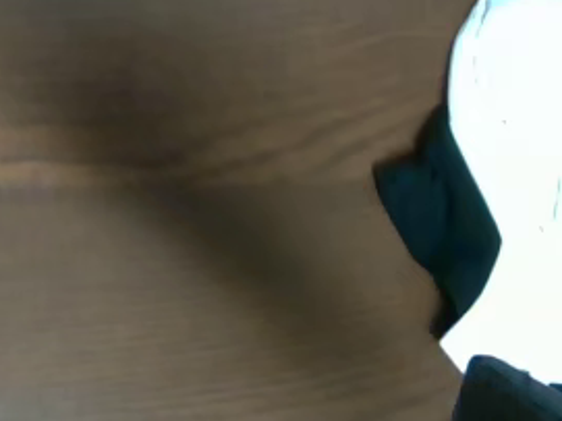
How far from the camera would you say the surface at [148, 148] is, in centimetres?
about 45.4 centimetres
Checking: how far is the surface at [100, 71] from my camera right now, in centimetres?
about 45.4 centimetres
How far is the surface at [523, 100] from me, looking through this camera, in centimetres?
about 56.0 centimetres
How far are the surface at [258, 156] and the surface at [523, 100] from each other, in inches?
about 8.5 inches
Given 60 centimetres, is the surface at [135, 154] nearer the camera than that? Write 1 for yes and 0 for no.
1
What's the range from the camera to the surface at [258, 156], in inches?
about 19.2 inches
